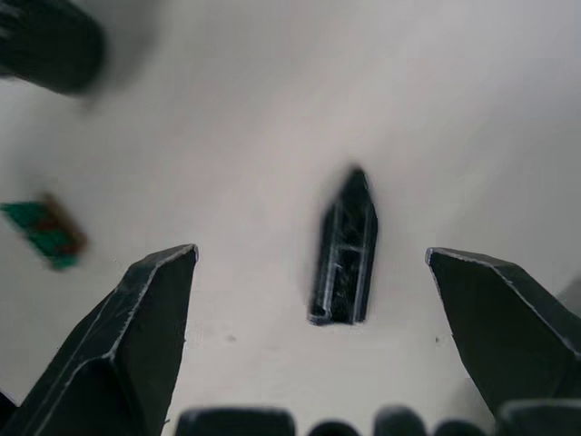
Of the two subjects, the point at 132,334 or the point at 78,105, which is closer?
the point at 132,334

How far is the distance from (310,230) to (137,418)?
0.118m

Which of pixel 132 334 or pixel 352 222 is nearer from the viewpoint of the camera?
pixel 132 334

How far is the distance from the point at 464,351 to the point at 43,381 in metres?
0.086

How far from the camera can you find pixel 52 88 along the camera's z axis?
0.183 m

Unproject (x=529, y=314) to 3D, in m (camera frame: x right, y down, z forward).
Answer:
(0.044, 0.019, 0.065)

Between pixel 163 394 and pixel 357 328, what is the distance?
113mm

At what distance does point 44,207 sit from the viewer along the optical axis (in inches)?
7.65

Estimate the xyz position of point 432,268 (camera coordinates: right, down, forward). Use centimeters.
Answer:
(4.1, 1.6, 10.2)

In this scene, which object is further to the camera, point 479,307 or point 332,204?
point 332,204

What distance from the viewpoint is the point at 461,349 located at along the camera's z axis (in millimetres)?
87

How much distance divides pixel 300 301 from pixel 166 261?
0.343ft

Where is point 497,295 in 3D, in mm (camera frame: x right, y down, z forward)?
(43, 17, 73)

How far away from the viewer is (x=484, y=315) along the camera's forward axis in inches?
3.05

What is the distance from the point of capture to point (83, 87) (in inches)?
7.48

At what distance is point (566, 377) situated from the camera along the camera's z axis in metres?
0.059

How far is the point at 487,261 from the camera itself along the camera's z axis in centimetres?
7.9

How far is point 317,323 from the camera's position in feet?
0.561

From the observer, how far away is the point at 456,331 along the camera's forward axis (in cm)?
8.9

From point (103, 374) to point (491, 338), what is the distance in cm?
7.5
